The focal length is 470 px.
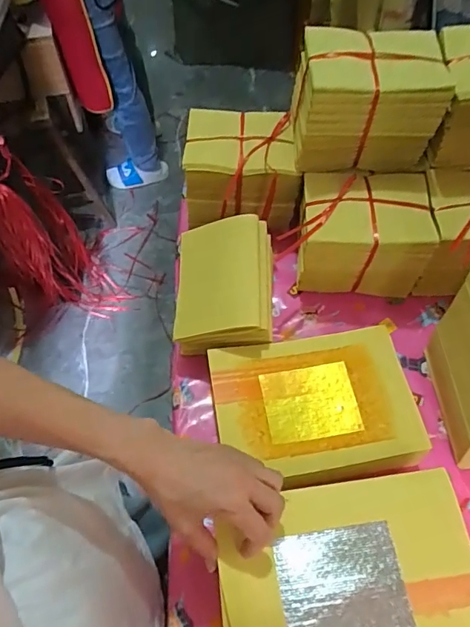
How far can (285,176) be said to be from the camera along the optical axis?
0.632 metres

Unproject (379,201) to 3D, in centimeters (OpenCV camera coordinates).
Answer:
(18.6, -14.5, 60.2)

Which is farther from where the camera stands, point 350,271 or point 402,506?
point 350,271

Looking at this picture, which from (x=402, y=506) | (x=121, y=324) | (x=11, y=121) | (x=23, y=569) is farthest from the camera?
(x=121, y=324)

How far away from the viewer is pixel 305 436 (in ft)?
1.745

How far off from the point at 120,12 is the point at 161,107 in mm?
651

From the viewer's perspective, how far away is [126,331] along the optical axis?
4.932 feet

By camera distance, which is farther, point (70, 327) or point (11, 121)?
point (70, 327)

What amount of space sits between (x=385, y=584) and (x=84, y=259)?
137.6 centimetres

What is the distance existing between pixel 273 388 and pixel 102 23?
3.836ft

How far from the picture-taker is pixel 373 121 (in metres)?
0.562

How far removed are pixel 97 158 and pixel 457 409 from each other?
1584mm

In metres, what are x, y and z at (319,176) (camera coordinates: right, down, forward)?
(0.113, -0.183, 0.625)

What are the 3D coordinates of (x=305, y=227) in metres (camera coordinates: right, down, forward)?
(0.090, -0.110, 0.596)

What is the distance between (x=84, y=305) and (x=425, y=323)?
1.136m

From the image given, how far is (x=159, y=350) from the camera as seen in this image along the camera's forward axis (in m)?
1.466

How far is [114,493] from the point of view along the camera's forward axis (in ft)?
1.793

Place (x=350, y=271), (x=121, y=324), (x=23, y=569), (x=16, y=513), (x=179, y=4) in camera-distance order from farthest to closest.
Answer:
(x=179, y=4) → (x=121, y=324) → (x=350, y=271) → (x=16, y=513) → (x=23, y=569)

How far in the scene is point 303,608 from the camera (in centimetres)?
40.2

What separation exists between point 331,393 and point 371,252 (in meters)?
0.185

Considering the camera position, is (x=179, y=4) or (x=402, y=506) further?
(x=179, y=4)

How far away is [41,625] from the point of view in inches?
13.18

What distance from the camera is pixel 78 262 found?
1547 millimetres
